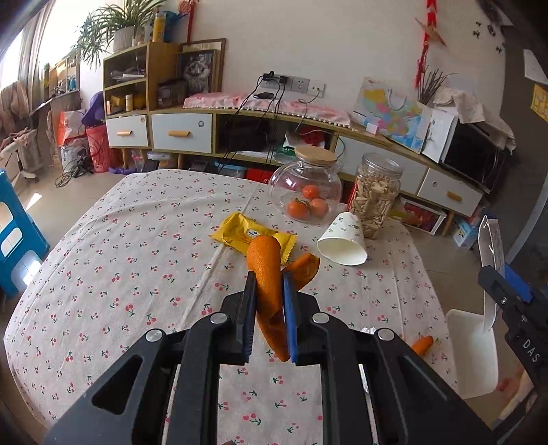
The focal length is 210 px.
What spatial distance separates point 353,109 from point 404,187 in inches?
18.67

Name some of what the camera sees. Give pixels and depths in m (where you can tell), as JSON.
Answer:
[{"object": "tipped paper cup", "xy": [343, 240], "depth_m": 0.309}, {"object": "blue stool", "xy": [35, 235]}, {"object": "white bin", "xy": [470, 352]}, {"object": "cherry-print tablecloth", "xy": [137, 256], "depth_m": 0.289}, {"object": "yellow wrapper", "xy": [247, 236]}, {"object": "box", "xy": [489, 242]}]

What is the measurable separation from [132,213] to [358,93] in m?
1.128

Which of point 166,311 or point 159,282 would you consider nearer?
point 166,311

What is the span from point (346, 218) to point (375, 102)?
35.50 inches

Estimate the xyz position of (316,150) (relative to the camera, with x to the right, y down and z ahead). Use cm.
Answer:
(9.2, -14.8, 38.6)

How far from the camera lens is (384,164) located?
0.331 meters

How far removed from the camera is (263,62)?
87.1 cm

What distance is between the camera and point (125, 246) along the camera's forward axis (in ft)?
0.985

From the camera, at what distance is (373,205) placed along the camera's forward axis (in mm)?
364

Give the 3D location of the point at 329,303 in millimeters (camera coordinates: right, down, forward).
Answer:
(84, 108, 276)

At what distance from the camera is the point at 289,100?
0.840m

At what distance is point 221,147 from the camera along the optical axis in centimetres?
95.4

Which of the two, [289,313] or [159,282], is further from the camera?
[159,282]

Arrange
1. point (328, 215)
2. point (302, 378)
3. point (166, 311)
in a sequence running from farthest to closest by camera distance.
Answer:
point (328, 215) → point (166, 311) → point (302, 378)

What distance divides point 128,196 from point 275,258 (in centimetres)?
45.3

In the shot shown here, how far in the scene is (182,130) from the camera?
891mm

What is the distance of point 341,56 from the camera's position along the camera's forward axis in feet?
2.547
